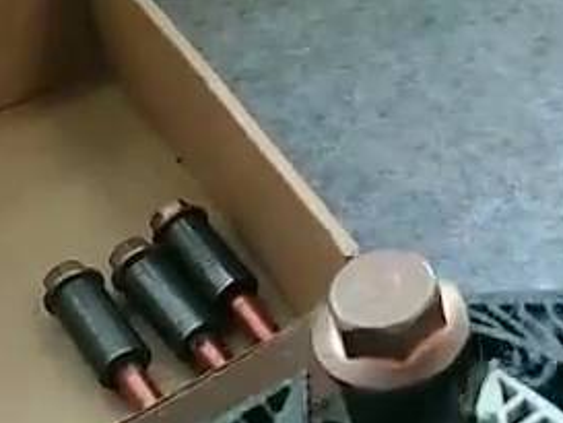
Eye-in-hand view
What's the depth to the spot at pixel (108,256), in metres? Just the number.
0.333

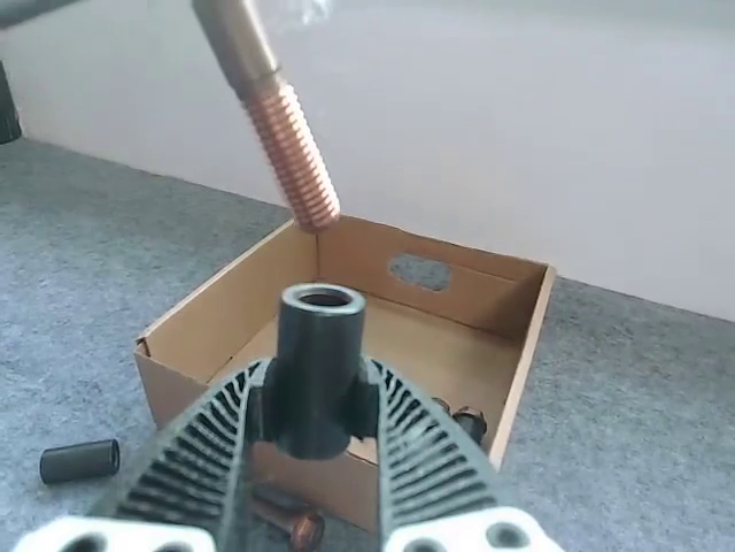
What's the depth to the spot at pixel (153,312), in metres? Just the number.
0.404

